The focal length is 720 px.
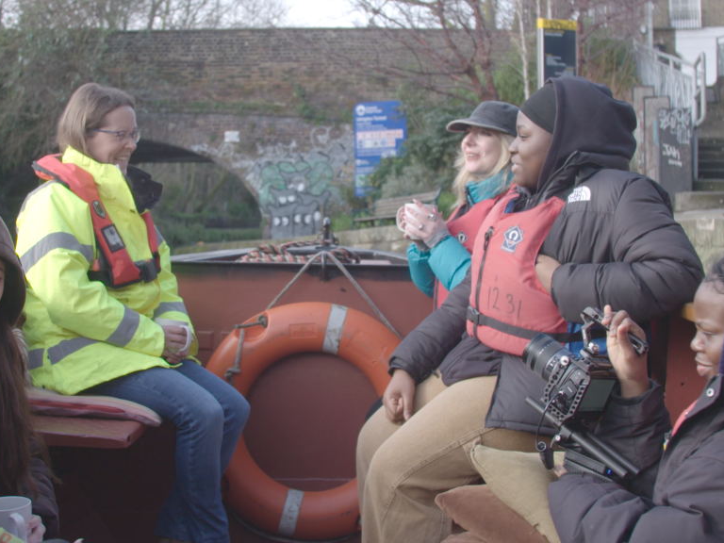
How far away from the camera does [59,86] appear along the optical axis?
15.9 m

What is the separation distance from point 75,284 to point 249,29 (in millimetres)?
15098

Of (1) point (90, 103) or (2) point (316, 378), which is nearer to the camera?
(1) point (90, 103)

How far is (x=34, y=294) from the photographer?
97.4 inches

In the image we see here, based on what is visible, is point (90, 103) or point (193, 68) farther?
point (193, 68)

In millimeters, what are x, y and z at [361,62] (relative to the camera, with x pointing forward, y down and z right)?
(10534, -3071, -12)

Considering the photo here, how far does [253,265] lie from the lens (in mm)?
3643

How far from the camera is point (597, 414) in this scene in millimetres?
1724

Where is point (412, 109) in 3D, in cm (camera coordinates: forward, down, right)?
(1460, -328, 102)

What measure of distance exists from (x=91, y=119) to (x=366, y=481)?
67.2 inches

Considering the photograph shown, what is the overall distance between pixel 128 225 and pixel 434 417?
1419 mm

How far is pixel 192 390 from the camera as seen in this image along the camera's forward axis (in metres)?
2.53

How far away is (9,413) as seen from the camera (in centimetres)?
188

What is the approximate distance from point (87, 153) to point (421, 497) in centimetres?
180

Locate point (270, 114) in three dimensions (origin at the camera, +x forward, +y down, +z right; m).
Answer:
(16.39, -3.62, -2.12)

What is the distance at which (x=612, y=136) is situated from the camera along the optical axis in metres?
2.16

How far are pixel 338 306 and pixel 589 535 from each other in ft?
6.32

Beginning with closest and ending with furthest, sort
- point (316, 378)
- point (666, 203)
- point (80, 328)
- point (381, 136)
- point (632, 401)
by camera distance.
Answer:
point (632, 401) < point (666, 203) < point (80, 328) < point (316, 378) < point (381, 136)

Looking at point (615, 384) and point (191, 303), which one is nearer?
point (615, 384)

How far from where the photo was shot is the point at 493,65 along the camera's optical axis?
12042mm

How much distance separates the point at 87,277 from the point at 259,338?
973 mm

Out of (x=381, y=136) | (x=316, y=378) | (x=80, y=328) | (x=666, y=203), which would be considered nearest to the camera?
(x=666, y=203)

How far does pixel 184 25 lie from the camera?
2290 centimetres
